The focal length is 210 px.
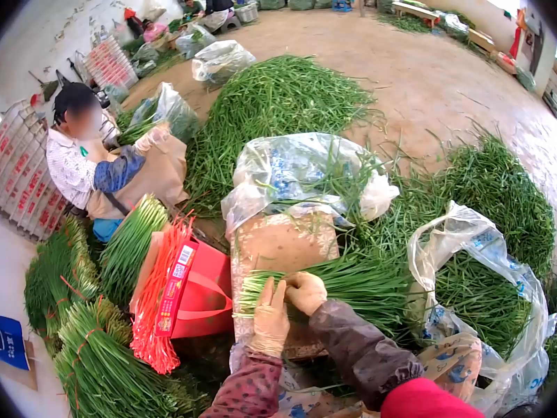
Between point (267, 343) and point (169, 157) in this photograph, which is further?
point (169, 157)

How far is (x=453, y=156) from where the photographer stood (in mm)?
887

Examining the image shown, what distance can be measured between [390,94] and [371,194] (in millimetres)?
1025

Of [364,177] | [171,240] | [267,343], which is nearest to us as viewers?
[267,343]

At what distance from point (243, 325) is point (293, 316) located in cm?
15.1

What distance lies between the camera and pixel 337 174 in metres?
0.791

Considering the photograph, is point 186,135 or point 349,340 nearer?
point 349,340

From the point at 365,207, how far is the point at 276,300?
45.0 centimetres

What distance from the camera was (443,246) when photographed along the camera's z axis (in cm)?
46.7

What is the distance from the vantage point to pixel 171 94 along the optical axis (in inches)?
42.58

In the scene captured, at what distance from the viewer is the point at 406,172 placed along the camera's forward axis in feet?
3.008

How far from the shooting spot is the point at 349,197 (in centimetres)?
70.6

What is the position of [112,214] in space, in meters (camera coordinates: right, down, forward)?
(-0.784, 0.022, 0.785)

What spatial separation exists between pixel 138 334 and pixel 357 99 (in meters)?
1.561

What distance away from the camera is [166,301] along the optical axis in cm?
43.8

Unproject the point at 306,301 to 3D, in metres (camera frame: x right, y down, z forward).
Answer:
(0.058, 0.189, 0.407)

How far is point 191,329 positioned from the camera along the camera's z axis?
1.644 ft

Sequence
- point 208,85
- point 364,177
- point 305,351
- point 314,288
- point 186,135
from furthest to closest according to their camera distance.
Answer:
1. point 208,85
2. point 186,135
3. point 364,177
4. point 305,351
5. point 314,288

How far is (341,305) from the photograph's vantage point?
0.390 meters

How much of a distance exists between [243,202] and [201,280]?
276 mm

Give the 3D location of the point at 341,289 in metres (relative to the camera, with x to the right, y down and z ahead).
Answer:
(0.150, 0.192, 0.469)

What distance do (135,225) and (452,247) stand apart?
3.463ft

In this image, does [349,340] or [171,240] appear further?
[171,240]
